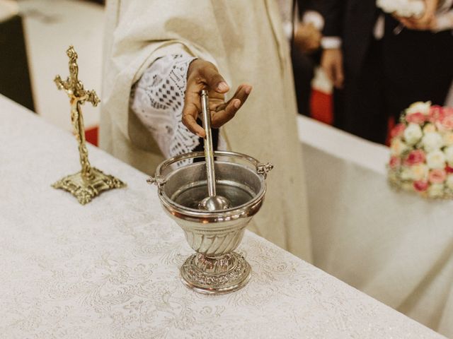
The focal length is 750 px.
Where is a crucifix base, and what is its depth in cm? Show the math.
Location: (88, 184)
Edges: (53, 187), (123, 182)
Span in the image = sqrt((123 - 53)^2 + (187 - 182)^2) = 70 px
True span ≈ 11.7 cm
Depth = focal length * true span / span in the image = 750 * 11.7 / 70 = 125.4 cm
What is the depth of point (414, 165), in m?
1.58
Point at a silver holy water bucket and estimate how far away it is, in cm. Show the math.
Location: (214, 223)
Edges: (214, 152), (216, 294)
Span in the image = sqrt((216 - 214)^2 + (294 - 152)^2) = 142 px
True span ≈ 19.3 cm
Depth = focal length * true span / span in the image = 750 * 19.3 / 142 = 101.9 cm
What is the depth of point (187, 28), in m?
1.33
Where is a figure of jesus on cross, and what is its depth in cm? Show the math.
Location: (88, 173)
Edges: (69, 47), (89, 201)
Span in the image = sqrt((89 - 69)^2 + (201 - 47)^2) = 155 px
True span ≈ 25.7 cm
Depth = focal length * true span / span in the image = 750 * 25.7 / 155 = 124.4 cm
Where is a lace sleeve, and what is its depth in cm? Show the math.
Location: (164, 104)
Edges: (158, 58), (180, 164)
Span in the image = sqrt((180 - 158)^2 + (164 - 58)^2) = 108 px
True span ≈ 18.7 cm
Depth = focal length * true span / span in the image = 750 * 18.7 / 108 = 129.9 cm
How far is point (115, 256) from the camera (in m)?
1.09
